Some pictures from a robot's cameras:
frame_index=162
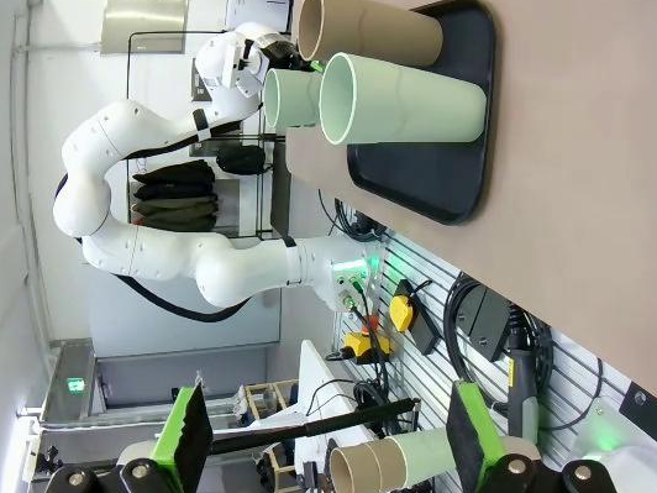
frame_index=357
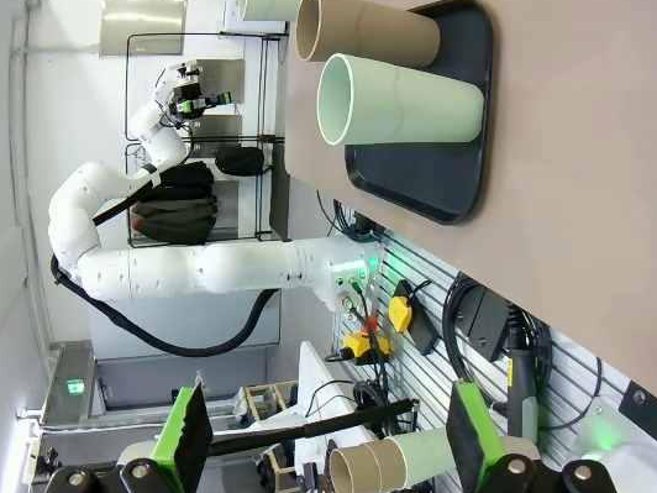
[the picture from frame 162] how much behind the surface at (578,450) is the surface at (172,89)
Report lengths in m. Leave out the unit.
3.5
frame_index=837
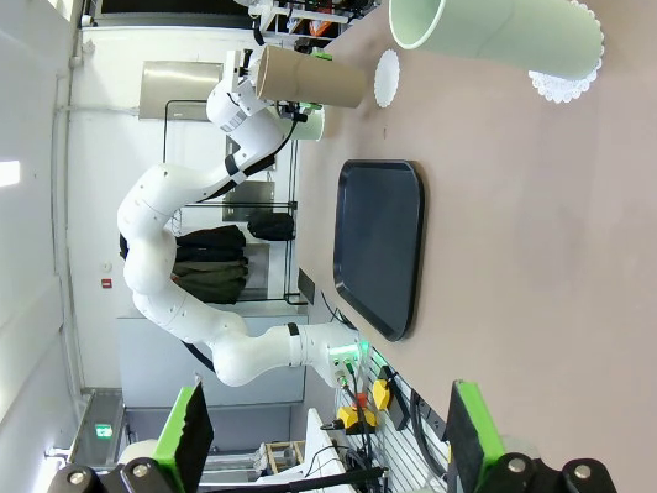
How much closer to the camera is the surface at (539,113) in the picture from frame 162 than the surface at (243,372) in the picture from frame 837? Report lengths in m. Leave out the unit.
0.7
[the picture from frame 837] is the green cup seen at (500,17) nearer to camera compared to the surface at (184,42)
Yep
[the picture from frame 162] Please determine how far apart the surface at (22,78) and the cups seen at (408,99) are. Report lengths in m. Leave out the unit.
4.4
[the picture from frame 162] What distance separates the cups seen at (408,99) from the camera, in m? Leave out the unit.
0.4
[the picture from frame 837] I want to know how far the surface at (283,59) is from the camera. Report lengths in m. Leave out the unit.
0.7
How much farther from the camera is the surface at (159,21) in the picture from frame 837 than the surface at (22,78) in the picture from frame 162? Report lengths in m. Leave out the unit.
0.7
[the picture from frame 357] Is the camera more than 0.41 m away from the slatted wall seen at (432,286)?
Yep
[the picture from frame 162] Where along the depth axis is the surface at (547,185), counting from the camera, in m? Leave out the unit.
0.4
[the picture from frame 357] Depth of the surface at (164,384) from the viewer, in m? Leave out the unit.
4.7
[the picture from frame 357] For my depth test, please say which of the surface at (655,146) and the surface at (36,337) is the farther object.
surface at (36,337)
